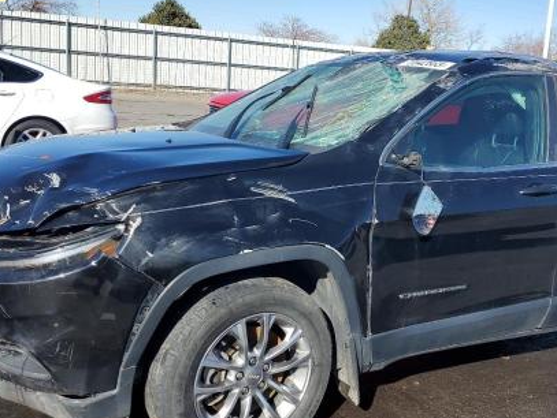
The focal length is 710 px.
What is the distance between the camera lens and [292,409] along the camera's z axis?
10.2 ft

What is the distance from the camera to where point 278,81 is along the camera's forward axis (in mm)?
4534

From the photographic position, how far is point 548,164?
12.0 ft

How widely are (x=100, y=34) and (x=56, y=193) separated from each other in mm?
25986

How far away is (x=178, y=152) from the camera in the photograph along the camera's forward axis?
3.19 meters

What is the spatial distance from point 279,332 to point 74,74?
25.5m

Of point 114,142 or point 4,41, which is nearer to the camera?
point 114,142

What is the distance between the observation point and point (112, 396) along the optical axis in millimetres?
2746

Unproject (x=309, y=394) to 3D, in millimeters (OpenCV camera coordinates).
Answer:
(138, 809, 3103)

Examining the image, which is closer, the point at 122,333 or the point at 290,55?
the point at 122,333

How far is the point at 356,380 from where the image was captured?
3158 mm

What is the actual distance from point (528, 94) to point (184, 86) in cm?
2638

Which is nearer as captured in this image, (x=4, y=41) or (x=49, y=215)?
(x=49, y=215)

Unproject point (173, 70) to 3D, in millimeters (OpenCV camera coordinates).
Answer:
(-4161, -5526, 29000)

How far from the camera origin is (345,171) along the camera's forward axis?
10.1 ft

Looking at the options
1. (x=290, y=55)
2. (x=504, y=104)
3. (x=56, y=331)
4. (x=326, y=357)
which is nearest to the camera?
(x=56, y=331)

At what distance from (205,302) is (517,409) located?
190 cm

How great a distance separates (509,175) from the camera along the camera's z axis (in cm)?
348

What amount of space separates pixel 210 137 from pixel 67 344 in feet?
4.68

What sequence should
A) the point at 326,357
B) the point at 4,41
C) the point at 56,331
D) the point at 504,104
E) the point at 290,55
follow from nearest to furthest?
the point at 56,331 → the point at 326,357 → the point at 504,104 → the point at 4,41 → the point at 290,55

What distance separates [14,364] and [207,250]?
82 cm

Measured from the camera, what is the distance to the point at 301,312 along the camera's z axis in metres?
2.99

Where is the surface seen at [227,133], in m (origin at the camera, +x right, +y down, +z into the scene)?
(-0.27, -0.41, 3.88)
